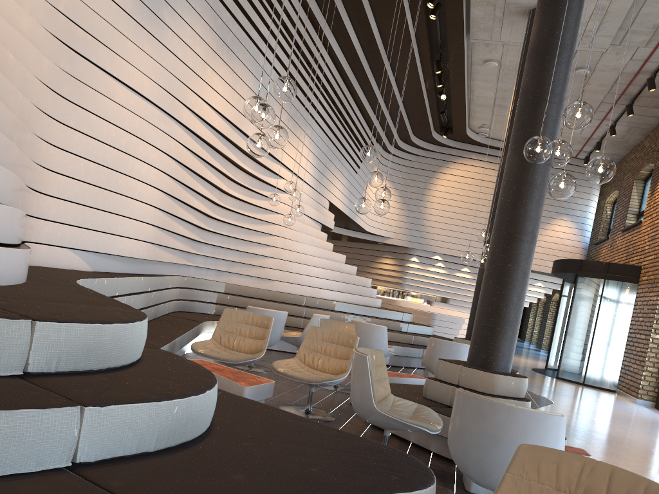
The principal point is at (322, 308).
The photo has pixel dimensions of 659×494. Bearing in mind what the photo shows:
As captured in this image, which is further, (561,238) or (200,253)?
(561,238)

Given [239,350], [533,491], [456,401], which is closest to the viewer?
[533,491]

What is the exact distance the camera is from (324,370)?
525 centimetres

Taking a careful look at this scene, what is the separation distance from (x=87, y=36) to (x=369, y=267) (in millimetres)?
14549

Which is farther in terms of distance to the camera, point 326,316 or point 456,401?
point 326,316

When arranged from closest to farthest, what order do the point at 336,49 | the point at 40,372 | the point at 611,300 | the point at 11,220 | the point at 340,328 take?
the point at 40,372, the point at 11,220, the point at 340,328, the point at 336,49, the point at 611,300

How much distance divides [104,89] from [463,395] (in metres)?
3.71

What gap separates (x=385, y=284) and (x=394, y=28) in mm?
9209

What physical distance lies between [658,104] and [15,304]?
44.4 ft

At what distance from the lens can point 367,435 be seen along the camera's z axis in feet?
15.5

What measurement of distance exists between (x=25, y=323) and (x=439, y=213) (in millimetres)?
16056

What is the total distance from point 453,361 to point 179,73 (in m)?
3.80

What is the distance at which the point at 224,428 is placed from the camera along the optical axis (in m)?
2.17

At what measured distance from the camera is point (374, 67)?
1128 centimetres

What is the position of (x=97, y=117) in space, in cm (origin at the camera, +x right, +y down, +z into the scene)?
(-180, -153, 453)

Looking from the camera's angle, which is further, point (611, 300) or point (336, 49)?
point (611, 300)

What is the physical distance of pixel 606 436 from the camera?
671cm

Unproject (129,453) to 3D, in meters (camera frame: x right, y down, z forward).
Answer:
(-0.57, 0.43, 1.67)

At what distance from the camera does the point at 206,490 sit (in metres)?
1.56

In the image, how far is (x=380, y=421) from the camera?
12.4ft

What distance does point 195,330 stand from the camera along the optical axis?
6.93 metres

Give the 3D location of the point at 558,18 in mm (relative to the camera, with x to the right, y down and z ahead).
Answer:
(1920, -2368, 4629)

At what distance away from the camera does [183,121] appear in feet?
19.1
